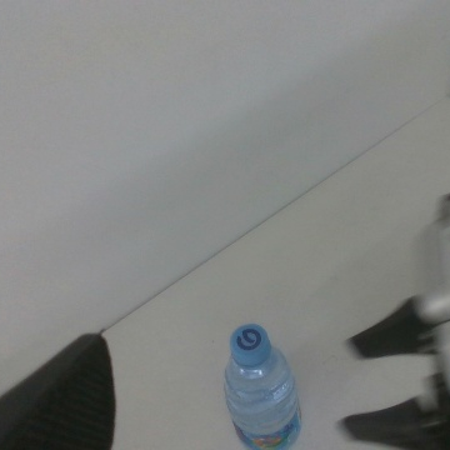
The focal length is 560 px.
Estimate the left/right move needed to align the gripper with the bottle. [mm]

5 to the left

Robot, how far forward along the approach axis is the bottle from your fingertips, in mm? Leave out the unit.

289

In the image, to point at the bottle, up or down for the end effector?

down

